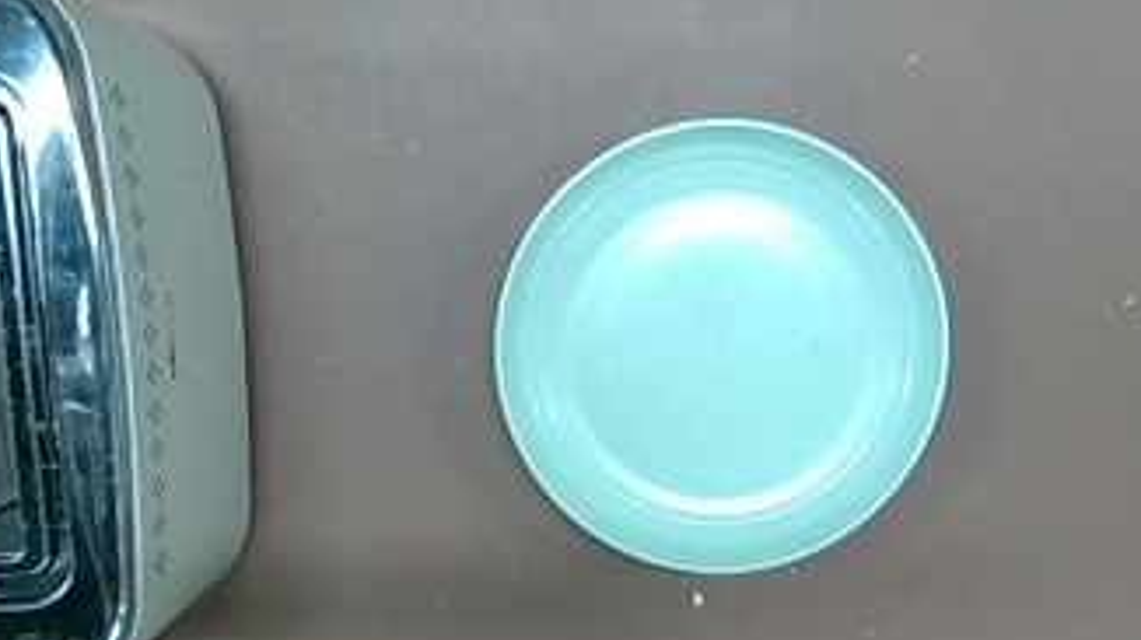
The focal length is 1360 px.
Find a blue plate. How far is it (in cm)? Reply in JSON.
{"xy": [719, 351], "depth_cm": 60.8}
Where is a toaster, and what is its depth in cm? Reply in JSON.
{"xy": [5, 159], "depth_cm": 41.4}
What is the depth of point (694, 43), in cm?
59.7
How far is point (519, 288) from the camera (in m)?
0.59
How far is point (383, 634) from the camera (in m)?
0.62
